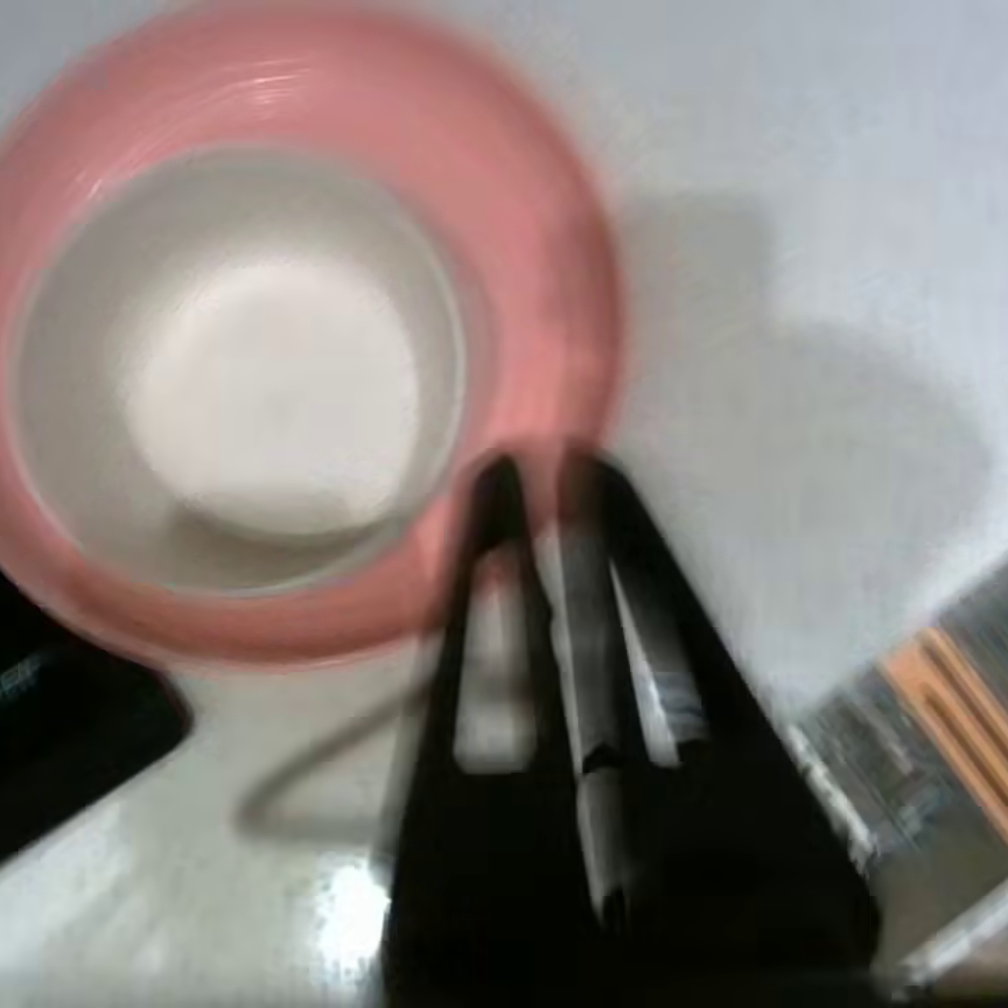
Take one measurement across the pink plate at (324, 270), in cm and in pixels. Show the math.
Physical size ≈ 20.2 cm
Endpoints: (26, 591), (507, 74)
Size in pixels = √((507 − 26)² + (591 − 74)²) = 706 px
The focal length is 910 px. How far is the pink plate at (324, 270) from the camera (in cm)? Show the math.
Depth = focal length × physical size ÷ size in pixels = 910 × 20.2 ÷ 706 = 26.0 cm
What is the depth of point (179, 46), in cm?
26.8
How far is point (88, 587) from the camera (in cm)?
25.4
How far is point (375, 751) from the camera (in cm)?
26.4
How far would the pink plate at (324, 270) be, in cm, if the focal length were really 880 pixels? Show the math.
Depth = focal length × physical size ÷ size in pixels = 880 × 20.2 ÷ 706 = 25.2 cm
